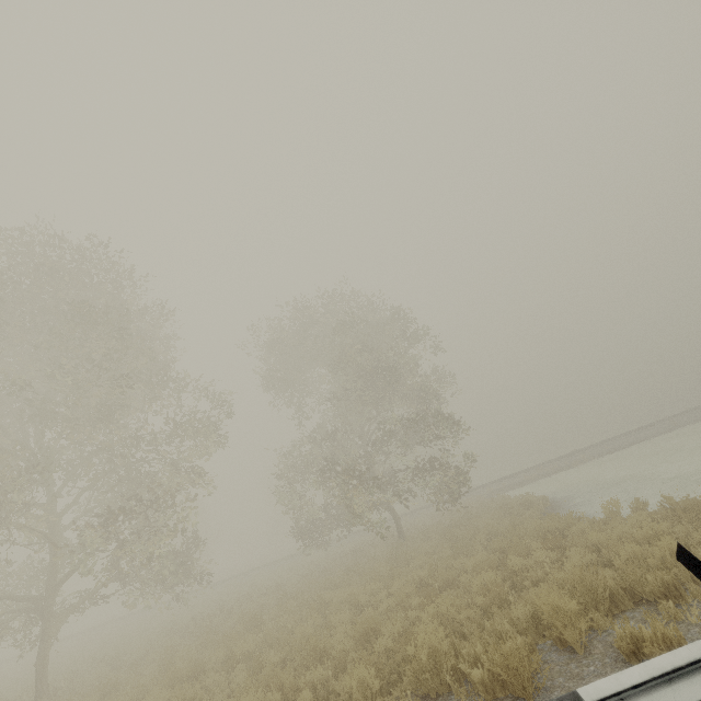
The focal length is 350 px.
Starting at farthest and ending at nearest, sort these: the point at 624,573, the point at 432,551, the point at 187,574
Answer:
1. the point at 187,574
2. the point at 432,551
3. the point at 624,573

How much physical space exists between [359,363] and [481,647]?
45.5ft

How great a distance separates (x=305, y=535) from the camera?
20438 mm

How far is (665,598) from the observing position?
5066mm

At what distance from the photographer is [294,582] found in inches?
732

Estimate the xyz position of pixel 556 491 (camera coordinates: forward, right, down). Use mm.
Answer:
(20969, 12352, 8420)

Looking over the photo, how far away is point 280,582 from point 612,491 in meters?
17.7

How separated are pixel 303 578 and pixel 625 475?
17426 mm

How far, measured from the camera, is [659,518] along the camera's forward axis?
8461 mm

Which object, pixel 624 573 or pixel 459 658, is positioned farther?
pixel 624 573

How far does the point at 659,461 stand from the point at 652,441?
13491 millimetres

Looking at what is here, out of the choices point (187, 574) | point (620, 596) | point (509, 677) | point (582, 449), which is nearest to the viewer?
point (509, 677)

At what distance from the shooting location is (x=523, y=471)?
3281cm

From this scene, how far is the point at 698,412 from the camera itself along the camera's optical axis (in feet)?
104

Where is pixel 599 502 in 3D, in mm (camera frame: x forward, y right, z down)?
(14266, 10142, 6174)

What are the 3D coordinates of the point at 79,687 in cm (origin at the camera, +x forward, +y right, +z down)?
(1285, -994, 1235)

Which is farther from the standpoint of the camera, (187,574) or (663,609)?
(187,574)

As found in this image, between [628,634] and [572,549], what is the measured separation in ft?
13.8

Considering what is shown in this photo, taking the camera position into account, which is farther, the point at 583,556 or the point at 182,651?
the point at 182,651

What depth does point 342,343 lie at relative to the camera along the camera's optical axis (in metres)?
21.0

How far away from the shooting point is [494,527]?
1312 cm

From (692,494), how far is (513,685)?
1121cm
